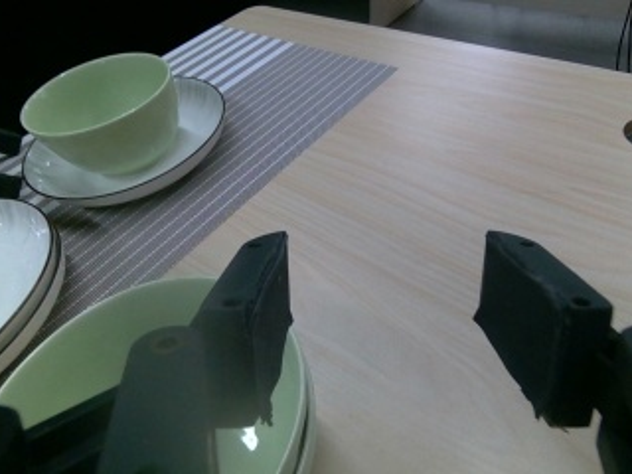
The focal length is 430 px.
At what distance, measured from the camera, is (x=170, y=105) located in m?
0.371

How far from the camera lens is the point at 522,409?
21.1cm

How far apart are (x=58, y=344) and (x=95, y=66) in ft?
1.016

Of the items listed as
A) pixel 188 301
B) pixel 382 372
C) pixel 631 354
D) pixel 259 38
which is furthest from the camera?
pixel 259 38

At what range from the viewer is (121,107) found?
42.6 centimetres

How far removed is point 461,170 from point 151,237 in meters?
0.250

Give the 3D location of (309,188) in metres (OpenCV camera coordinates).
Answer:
(-0.005, -0.039, 0.351)

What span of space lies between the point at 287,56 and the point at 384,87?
5.71 inches

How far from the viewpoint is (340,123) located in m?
0.402

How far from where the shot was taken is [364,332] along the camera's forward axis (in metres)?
0.257

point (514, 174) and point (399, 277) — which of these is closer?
point (399, 277)

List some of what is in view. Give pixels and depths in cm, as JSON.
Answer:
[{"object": "stacked green bowls", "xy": [79, 376], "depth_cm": 19.7}]

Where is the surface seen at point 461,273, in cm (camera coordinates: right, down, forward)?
(9.4, 2.4, 27.0)

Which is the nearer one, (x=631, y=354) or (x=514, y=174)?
(x=631, y=354)

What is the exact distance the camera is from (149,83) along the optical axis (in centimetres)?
40.5

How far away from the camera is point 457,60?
0.443m

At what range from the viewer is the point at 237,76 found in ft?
1.639

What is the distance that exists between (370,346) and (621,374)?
19.5 cm
